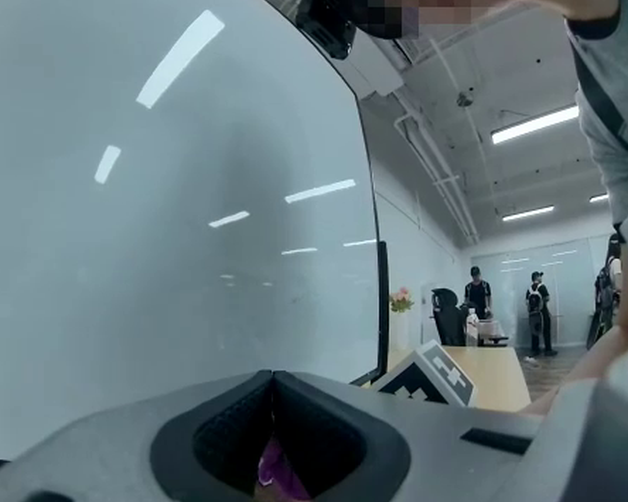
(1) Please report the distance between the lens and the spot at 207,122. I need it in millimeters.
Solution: 194 mm
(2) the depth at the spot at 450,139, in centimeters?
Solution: 337.3 cm
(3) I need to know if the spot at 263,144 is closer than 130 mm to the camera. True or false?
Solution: False
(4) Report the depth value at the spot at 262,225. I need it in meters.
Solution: 0.240 m
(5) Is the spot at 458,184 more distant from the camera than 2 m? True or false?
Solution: True
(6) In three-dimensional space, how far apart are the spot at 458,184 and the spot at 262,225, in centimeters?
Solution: 383.2 cm
